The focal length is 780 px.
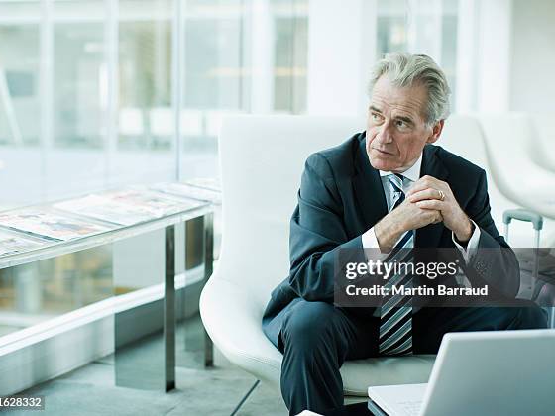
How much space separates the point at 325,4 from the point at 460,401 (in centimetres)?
289

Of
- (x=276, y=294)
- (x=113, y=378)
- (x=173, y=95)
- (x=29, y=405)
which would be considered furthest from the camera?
(x=173, y=95)

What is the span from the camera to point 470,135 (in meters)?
2.76

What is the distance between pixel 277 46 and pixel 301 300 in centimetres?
282

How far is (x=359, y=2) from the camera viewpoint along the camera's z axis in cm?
373

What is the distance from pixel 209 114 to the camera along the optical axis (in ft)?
13.1

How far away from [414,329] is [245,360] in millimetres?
432

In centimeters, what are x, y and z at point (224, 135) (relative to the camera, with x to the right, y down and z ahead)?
(-16, -22, 233)

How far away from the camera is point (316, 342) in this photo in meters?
1.68

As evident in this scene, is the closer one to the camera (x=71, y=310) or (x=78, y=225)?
(x=78, y=225)

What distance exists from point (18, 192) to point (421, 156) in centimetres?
134

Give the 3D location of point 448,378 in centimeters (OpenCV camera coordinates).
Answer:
(26, 26, 119)

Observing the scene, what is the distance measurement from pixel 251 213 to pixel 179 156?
55.2 inches

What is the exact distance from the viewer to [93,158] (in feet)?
10.3

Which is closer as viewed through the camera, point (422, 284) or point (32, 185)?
point (422, 284)

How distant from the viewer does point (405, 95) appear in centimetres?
184

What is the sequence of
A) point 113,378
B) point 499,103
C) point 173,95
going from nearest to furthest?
point 113,378
point 173,95
point 499,103

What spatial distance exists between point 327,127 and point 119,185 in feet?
3.67

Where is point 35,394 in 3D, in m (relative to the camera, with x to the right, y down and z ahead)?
(-0.76, 0.59, 2.47)

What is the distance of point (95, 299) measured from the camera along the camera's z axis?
3.00 metres

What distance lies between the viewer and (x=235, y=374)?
294cm

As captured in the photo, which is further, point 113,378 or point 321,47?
point 321,47

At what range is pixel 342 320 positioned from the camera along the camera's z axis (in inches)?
70.2
